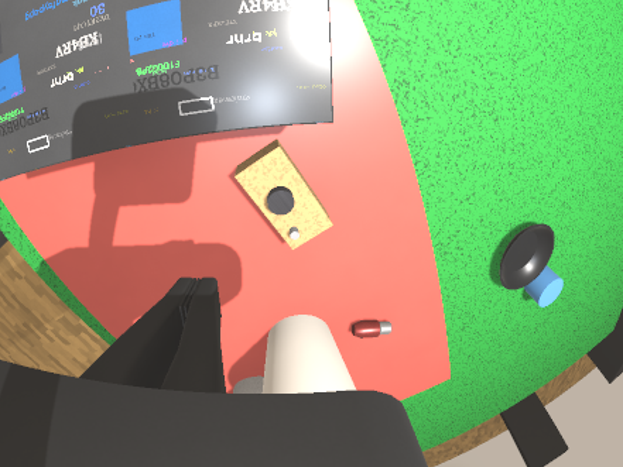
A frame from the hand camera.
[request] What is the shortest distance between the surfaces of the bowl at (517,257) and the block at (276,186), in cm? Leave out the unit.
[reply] 17.3
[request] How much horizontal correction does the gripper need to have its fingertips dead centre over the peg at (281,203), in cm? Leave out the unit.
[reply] 4.2
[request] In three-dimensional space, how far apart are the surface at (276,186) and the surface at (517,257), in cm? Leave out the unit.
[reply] 25.4
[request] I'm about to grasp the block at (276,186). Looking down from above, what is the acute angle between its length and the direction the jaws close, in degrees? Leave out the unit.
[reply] 57
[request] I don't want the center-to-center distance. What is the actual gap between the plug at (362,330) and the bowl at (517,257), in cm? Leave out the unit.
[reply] 11.6
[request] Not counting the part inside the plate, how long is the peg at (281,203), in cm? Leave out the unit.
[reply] 0.8
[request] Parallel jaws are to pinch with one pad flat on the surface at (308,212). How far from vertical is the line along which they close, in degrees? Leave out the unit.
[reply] 0
